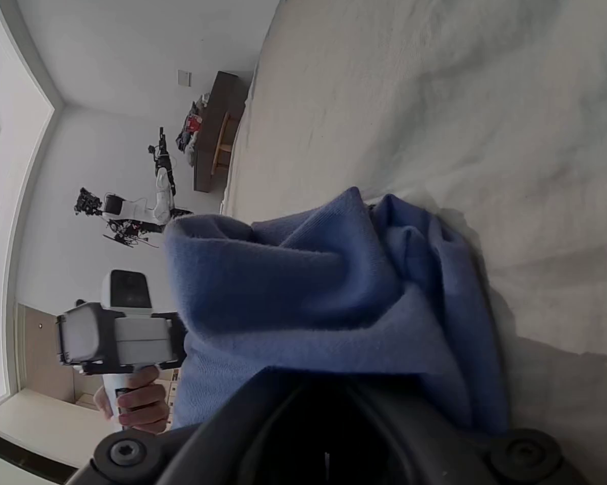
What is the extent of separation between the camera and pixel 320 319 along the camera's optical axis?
0.089 m

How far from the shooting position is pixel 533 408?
0.167 feet

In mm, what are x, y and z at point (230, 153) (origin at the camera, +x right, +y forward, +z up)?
(-472, 1737, 555)

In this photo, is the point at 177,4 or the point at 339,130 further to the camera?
the point at 177,4

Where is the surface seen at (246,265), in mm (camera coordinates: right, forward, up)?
(-17, 87, -7)

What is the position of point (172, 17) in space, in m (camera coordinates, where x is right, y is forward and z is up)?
(-0.780, 1.186, 1.234)

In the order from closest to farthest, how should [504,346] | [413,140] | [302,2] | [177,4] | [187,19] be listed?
1. [504,346]
2. [413,140]
3. [302,2]
4. [177,4]
5. [187,19]

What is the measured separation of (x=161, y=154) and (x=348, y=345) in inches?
74.45

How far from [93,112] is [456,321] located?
3.155m

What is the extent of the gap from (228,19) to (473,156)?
5.623 ft

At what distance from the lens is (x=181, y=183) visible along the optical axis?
2392mm

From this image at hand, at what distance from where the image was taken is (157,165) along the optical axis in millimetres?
1637

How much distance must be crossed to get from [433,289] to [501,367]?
0.033 metres

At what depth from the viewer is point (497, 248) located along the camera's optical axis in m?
0.069

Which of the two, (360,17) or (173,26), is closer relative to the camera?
(360,17)

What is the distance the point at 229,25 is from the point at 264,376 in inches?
69.67

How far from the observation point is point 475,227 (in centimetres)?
7.7

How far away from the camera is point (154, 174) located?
233.1 centimetres

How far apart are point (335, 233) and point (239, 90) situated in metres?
1.986

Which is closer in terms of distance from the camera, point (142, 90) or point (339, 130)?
point (339, 130)

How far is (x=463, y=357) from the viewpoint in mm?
71

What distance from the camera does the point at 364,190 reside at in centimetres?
14.3

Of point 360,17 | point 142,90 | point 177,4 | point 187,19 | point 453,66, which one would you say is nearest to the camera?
point 453,66
